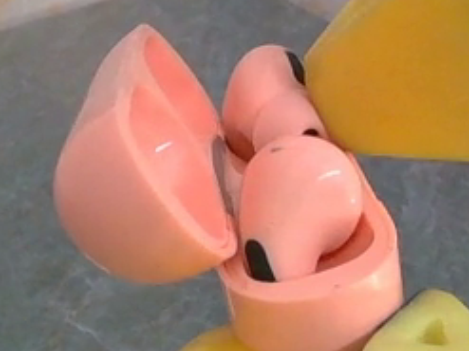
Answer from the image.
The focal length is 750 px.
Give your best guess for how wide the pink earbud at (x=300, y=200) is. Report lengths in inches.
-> 0.5 inches
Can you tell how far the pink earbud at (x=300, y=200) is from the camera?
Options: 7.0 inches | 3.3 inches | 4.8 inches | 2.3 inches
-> 3.3 inches
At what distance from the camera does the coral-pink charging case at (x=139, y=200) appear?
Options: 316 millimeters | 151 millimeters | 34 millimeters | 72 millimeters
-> 72 millimeters
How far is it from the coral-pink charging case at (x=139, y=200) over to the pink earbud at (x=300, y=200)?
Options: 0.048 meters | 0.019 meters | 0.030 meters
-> 0.019 meters
